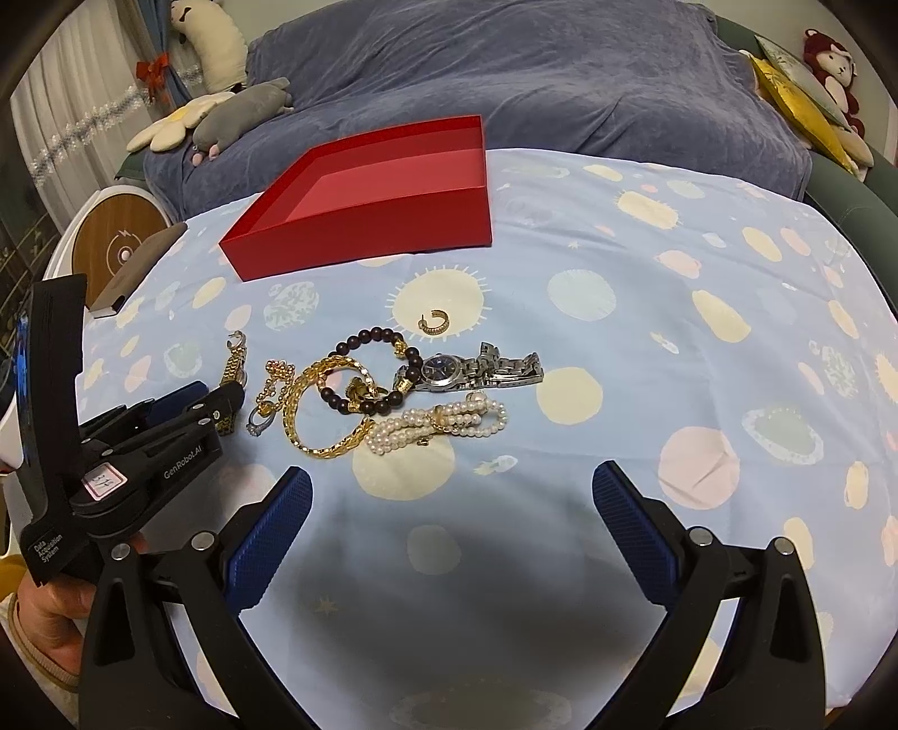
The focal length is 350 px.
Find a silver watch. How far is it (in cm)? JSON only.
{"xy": [444, 373], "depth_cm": 18.3}
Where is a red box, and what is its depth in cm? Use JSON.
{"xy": [357, 183], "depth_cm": 37.3}
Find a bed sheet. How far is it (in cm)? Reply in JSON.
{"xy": [715, 341], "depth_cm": 17.1}
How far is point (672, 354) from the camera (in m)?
0.17
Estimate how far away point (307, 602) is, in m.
0.12
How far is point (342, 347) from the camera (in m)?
0.21
